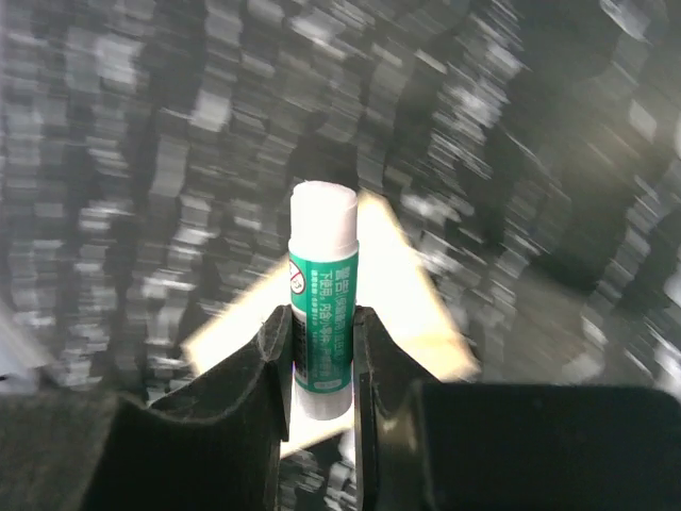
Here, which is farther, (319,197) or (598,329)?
(598,329)

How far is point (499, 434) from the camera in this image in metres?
0.031

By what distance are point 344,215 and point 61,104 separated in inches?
20.83

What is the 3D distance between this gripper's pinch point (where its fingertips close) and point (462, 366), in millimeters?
140

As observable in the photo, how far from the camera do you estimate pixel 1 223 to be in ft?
2.123

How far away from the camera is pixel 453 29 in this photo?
0.813 ft

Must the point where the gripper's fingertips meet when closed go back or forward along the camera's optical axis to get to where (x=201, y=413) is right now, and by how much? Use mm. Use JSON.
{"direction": "back", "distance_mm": 109}

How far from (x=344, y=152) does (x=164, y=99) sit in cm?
20.2

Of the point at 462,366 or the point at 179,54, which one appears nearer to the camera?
the point at 462,366

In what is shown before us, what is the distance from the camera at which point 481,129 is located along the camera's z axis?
24.3 centimetres

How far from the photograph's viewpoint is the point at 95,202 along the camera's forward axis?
49.1cm

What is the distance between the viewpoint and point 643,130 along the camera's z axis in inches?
7.91

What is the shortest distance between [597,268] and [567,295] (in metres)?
0.019

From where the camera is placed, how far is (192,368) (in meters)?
0.414

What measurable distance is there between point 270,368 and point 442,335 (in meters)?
0.191

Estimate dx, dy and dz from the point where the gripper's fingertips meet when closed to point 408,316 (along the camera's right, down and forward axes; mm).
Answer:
(46, 18, 129)

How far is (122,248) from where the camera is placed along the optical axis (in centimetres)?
46.5

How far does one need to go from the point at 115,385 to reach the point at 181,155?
27.1 centimetres

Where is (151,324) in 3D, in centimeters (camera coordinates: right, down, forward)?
(-18.2, 6.6, 44.7)

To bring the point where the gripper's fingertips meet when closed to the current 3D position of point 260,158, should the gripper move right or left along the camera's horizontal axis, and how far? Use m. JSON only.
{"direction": "left", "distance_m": 0.054}

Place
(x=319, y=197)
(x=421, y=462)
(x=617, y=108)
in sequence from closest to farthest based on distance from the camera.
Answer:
(x=421, y=462) < (x=319, y=197) < (x=617, y=108)

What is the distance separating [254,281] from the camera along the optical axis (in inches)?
14.02

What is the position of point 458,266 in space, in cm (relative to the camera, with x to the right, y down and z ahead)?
(6.6, 0.6, 25.7)

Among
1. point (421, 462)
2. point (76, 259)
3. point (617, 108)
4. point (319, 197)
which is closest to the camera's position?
point (421, 462)

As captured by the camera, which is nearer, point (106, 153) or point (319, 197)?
point (319, 197)

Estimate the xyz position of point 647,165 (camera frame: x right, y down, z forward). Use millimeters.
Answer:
(137, -40, 201)

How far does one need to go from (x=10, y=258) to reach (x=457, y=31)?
0.666 meters
